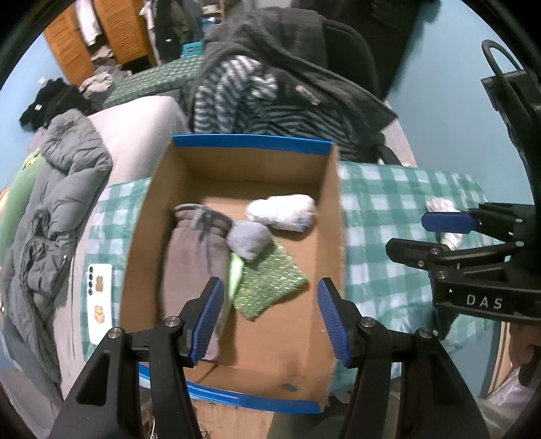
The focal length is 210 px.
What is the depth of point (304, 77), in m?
0.374
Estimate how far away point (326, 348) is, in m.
0.181
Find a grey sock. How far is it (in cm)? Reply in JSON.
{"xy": [249, 238], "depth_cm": 26.3}
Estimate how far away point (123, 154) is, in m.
0.703
